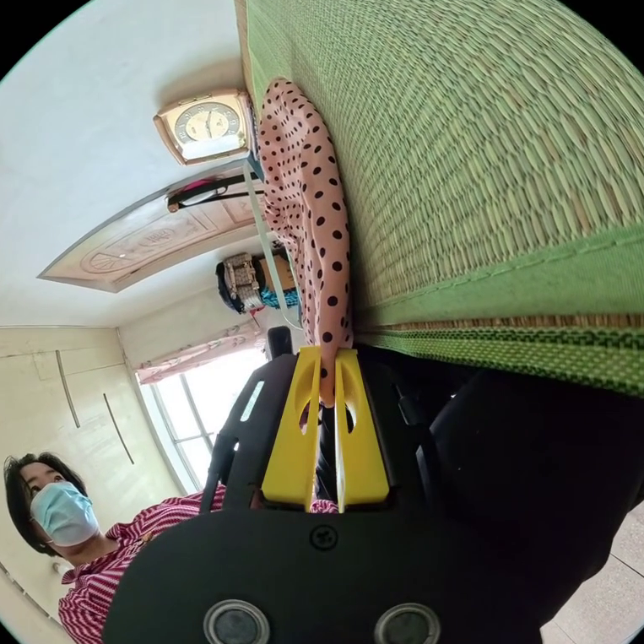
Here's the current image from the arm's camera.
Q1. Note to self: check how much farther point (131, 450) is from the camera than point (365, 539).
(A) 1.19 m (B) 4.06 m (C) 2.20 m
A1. (C) 2.20 m

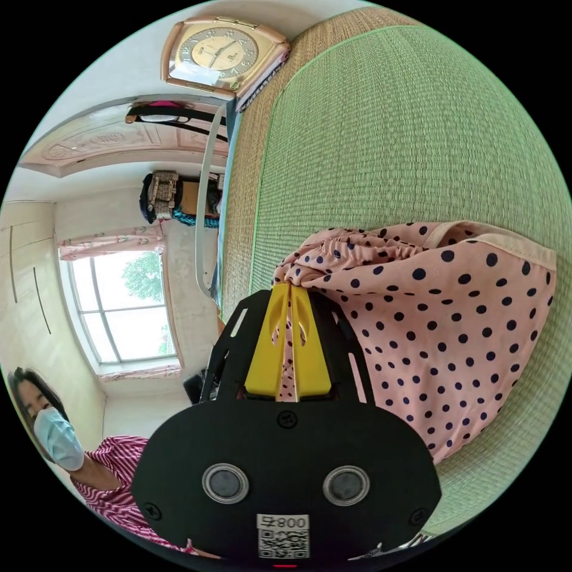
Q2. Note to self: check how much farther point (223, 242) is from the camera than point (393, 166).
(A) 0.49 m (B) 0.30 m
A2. (A) 0.49 m

